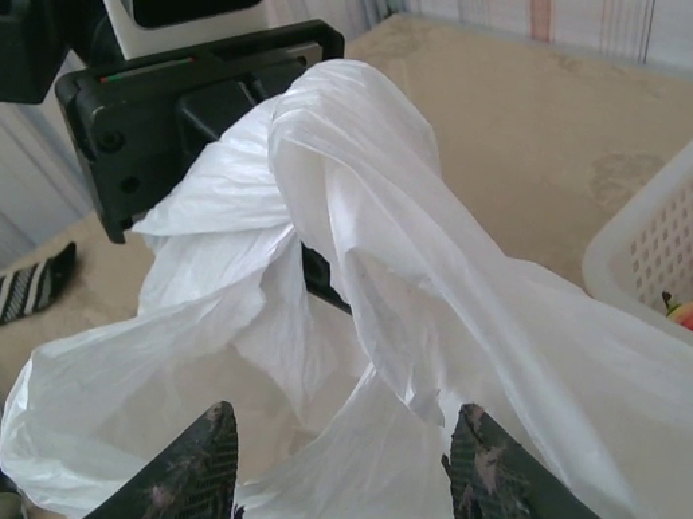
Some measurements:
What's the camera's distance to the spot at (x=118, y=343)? 0.140 m
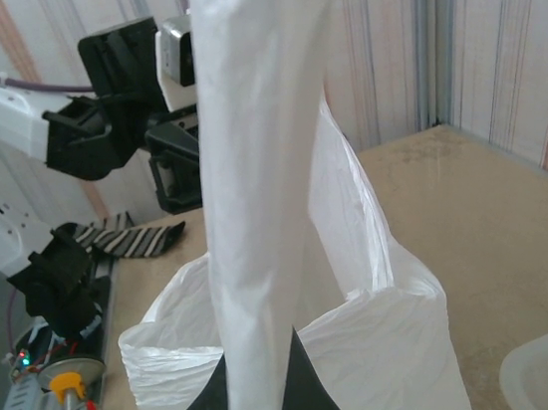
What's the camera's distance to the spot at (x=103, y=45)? 0.319 m
